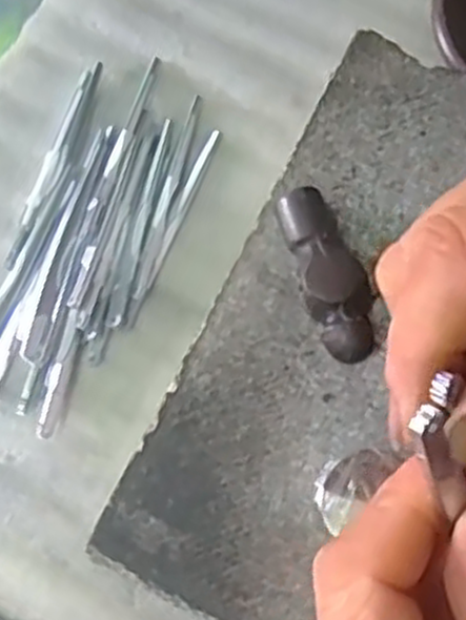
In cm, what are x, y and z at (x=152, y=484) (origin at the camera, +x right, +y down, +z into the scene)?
(-2.8, 6.1, 29.1)

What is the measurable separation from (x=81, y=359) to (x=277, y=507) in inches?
4.48

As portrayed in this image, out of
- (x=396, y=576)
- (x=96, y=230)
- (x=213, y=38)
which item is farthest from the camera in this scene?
(x=213, y=38)

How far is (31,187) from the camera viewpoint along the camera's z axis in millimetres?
379

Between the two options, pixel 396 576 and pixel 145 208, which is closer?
pixel 396 576

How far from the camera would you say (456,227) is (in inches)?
6.13

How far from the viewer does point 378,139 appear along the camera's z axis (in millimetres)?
326

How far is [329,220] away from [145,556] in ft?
0.444

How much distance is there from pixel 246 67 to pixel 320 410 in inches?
7.23

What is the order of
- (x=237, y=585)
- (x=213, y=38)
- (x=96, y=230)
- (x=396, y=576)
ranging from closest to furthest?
1. (x=396, y=576)
2. (x=237, y=585)
3. (x=96, y=230)
4. (x=213, y=38)

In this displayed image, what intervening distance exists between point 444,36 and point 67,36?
0.180m

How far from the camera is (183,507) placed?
0.948 feet

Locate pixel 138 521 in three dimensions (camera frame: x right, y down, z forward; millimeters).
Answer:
(-33, 73, 287)

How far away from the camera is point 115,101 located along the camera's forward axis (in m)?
0.391

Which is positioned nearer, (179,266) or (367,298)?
(367,298)

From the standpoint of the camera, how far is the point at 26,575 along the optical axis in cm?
33.6

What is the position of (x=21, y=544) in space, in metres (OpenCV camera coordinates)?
(-0.087, 0.097, 0.340)

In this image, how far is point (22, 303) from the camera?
14.09 inches

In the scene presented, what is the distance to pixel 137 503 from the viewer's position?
289 mm

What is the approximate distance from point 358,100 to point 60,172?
139 millimetres

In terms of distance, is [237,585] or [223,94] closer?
[237,585]

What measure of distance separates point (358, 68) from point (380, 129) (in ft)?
0.093

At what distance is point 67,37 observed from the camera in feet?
1.315
